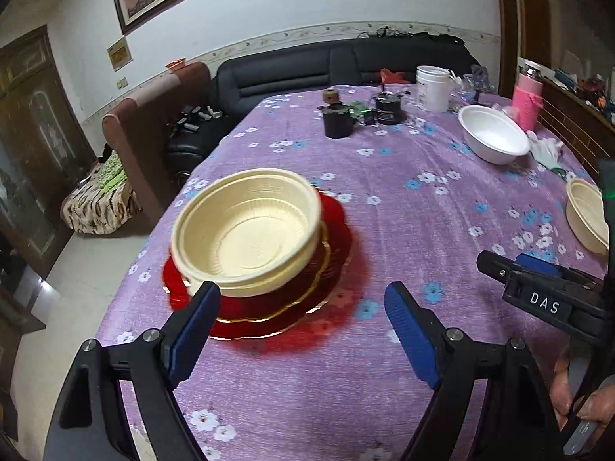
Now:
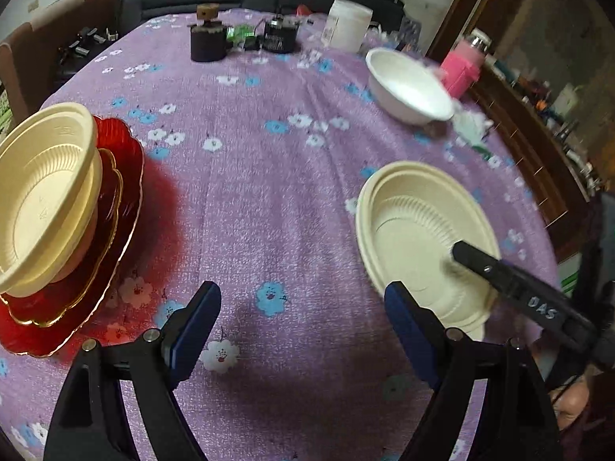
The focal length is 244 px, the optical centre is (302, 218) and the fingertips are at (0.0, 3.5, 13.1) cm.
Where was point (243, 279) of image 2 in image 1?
[415, 282]
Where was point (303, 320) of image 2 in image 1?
[454, 305]
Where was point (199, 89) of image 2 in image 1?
[346, 160]
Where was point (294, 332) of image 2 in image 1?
[449, 312]
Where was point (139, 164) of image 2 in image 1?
[341, 214]
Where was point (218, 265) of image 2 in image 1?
[397, 275]
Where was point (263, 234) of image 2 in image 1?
[422, 254]
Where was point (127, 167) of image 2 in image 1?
[328, 216]
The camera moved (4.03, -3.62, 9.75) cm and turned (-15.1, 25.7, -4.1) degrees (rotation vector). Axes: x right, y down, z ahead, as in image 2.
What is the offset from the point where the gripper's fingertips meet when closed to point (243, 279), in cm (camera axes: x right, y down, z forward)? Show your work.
Same point in image 1: (415, 282)
Lens distortion: too large to triangulate
Estimated depth ≈ 15.7 cm
Right of the camera ≈ -4.0 cm
Down from the camera ≈ 4.1 cm
From the fingertips = (right, down, depth) - fingertips = (-4.0, 4.1, 15.7) - (0.0, 3.5, 13.1) = (-4.0, 0.6, 2.6) cm
Is that point where the fingertips would close? no
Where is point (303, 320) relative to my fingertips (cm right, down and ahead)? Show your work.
Same point in image 1: (454, 305)
Lens distortion: too large to triangulate
Estimated depth ≈ 15.2 cm
Right of the camera ≈ 0.0 cm
Down from the camera ≈ 6.8 cm
From the fingertips = (right, down, depth) - fingertips = (0.0, 6.8, 15.2) - (0.0, 3.5, 13.1) = (0.0, 3.3, 2.1) cm
Is that point where the fingertips would close? no
